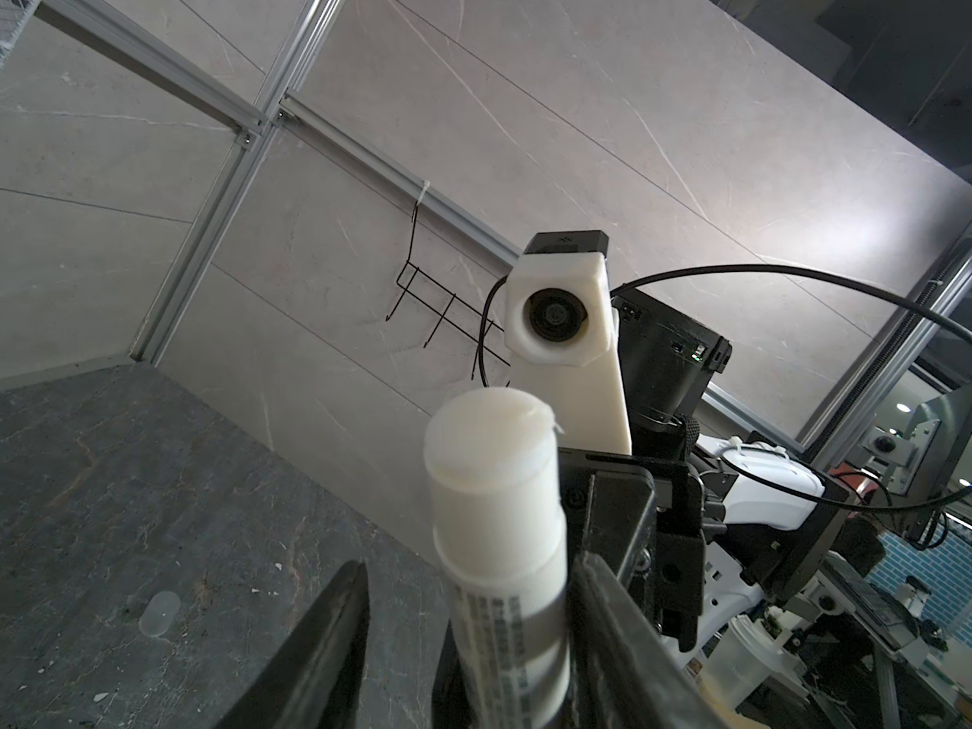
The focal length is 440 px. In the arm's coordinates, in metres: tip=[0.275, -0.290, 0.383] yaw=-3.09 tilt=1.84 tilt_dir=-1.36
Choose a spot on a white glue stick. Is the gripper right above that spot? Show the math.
White glue stick: pixel (491, 446)
Where the gripper would land: below the picture
Offset right in the picture ≈ -0.015 m
Offset up in the picture ≈ -0.019 m (measured in the arm's xy plane; from this camera angle, the point appears above the landing spot)
Picture right, in the arm's axes = (cos(yaw), sin(yaw)) = (cos(-3.09), sin(-3.09)) = (-0.999, -0.052)
Picture up, in the arm's axes = (-sin(yaw), cos(yaw)) = (0.052, -0.999)
Move = offset right × picture right + offset up × picture up = -0.015 × (-0.999, -0.052) + (-0.019) × (0.052, -0.999) = (0.014, 0.020) m
New position = tip + move = (0.275, -0.290) + (0.014, 0.020) = (0.289, -0.270) m
Length of the move = √(0.014² + 0.020²) = 0.024 m
Lined up (within 0.02 m)? 0.024 ≥ 0.02, so no
